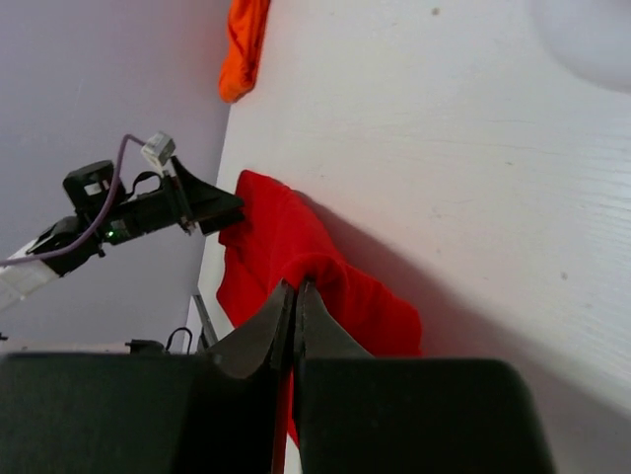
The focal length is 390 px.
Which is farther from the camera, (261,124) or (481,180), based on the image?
(261,124)

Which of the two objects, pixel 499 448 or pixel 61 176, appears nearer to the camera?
pixel 499 448

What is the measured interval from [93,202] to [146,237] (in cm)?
41.1

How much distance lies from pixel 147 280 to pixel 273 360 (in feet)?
3.249

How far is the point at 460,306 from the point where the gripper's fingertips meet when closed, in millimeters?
124

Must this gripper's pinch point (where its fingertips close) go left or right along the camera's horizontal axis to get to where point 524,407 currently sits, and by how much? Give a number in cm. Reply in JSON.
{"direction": "right", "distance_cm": 2.3}

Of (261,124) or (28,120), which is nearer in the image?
(261,124)

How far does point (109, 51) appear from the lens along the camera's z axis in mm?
822

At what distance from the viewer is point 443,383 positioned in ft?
0.105

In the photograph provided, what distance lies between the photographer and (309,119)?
0.474 m

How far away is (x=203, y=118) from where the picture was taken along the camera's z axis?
3.051ft

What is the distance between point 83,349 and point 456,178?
3.149 feet

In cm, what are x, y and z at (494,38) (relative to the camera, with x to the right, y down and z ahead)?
(10.8, -12.4, 23.2)

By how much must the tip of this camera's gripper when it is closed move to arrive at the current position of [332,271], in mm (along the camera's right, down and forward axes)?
(13, -5, 6)

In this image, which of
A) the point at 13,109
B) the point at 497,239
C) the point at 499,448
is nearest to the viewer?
the point at 499,448

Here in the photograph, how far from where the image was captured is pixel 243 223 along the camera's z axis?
2.054ft

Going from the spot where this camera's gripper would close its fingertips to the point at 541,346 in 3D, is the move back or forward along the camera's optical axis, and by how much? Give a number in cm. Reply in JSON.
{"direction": "forward", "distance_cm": 3.2}

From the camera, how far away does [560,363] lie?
0.173 meters

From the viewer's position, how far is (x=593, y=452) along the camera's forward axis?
15.8 centimetres

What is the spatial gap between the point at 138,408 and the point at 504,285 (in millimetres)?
208

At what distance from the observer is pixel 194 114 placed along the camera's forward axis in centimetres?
91.9

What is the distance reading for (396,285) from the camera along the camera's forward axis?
28.5 cm

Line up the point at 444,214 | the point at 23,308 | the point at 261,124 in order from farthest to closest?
1. the point at 23,308
2. the point at 261,124
3. the point at 444,214

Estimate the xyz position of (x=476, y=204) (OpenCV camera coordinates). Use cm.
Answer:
(9.5, -2.3, 22.8)

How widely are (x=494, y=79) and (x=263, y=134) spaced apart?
0.460m

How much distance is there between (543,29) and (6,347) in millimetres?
786

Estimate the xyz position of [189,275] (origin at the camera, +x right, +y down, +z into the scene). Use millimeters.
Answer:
(-329, 83, 1005)
